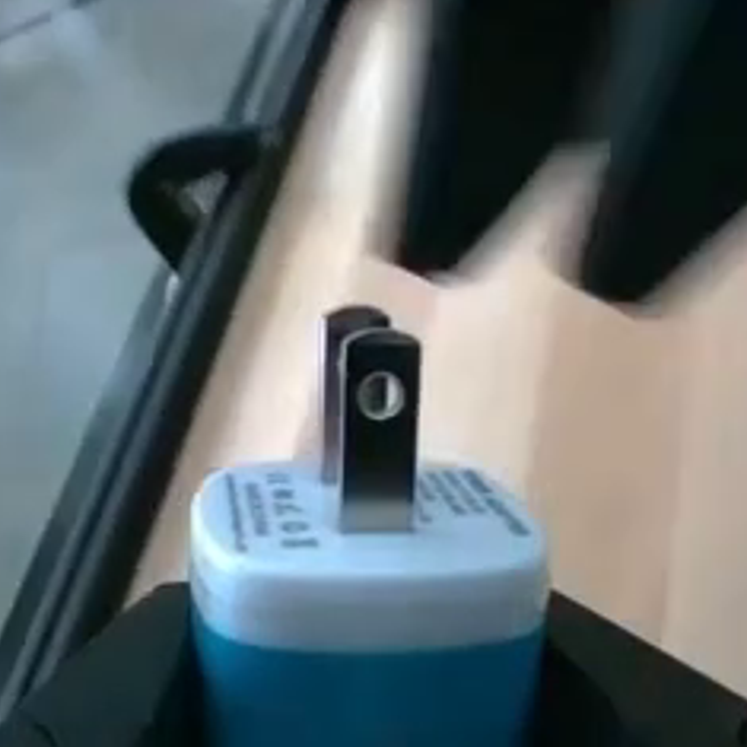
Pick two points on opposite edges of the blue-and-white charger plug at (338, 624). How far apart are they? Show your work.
True span ≈ 2.7 cm
Endpoints: (195, 634), (544, 612)
Span in the image = √((544 - 195)² + (634 - 612)²) = 350 px
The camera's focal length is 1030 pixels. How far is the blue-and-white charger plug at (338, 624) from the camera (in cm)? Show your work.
Depth = focal length × true span / span in the image = 1030 × 2.7 / 350 = 7.9 cm
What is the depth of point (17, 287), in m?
2.53
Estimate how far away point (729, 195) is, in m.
0.10
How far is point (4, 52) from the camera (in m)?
3.57
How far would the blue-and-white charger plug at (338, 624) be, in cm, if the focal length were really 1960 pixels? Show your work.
Depth = focal length × true span / span in the image = 1960 × 2.7 / 350 = 15.1 cm
